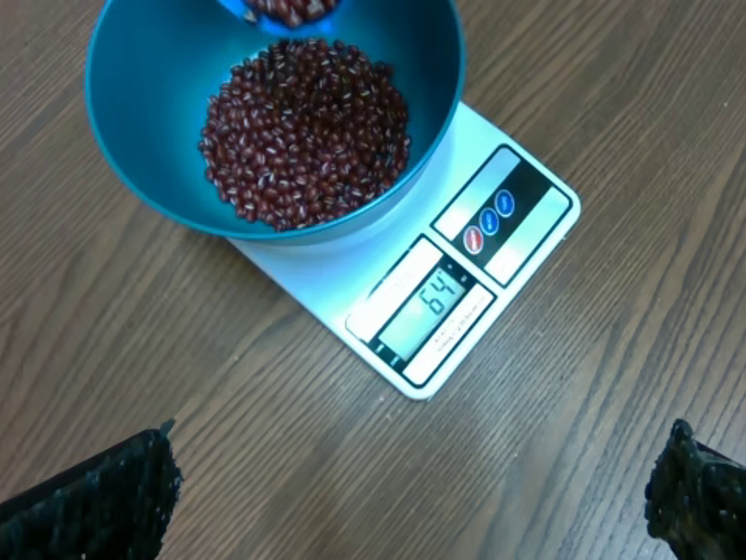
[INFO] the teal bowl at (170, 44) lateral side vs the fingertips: left
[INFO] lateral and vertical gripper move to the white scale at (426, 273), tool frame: right by 0.2 cm, then down by 4.8 cm
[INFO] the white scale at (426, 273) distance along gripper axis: 18.5 cm
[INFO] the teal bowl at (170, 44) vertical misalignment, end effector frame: up by 6.8 cm
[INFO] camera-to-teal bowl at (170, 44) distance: 25.9 cm
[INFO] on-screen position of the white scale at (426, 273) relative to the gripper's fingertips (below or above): above
